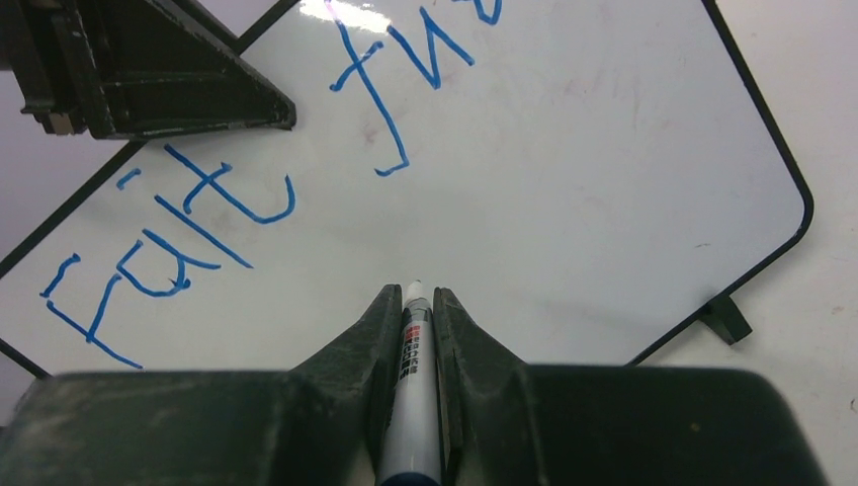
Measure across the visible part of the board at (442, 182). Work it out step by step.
Real size ≈ 41.0 cm
Opposite edges: (98, 188), (799, 176)
Size in the image = √((799 − 98)² + (188 − 176)²) = 701 px
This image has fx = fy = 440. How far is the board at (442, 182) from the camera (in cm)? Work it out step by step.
Depth = focal length × real size ÷ size in the image = 440 × 41.0 ÷ 701 = 25.7 cm
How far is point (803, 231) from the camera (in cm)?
29.0
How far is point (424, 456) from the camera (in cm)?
7.0
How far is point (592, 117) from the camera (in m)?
0.245
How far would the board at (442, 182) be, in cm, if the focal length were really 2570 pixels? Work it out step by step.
Depth = focal length × real size ÷ size in the image = 2570 × 41.0 ÷ 701 = 150.3 cm
